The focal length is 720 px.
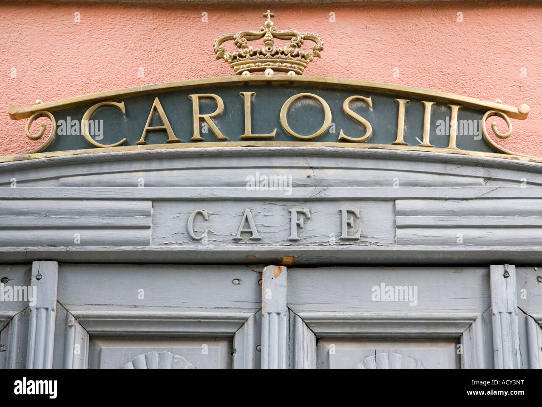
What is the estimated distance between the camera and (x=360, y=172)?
3069 mm

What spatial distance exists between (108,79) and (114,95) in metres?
0.29

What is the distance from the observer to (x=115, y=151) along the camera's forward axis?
308 centimetres

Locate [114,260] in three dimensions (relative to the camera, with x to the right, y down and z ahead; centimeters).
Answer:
(-66, 24, 304)

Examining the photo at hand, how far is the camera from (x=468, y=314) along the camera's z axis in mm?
3004

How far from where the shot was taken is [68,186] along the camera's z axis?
308 centimetres

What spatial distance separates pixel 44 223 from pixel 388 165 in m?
1.46

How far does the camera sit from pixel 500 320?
9.71 ft

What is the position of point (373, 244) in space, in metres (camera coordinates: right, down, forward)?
(0.42, 0.17, 2.99)

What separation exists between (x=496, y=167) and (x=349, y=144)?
0.63 m

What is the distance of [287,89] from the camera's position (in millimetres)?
3170

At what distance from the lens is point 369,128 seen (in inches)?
123

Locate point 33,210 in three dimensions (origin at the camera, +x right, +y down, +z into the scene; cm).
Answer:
(-100, 3, 304)

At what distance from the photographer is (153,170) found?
3.08 m

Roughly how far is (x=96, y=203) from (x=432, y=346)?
1538 mm

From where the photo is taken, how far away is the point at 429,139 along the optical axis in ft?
10.2

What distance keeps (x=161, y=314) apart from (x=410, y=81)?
61.5 inches

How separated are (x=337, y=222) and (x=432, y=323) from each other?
1.88 feet
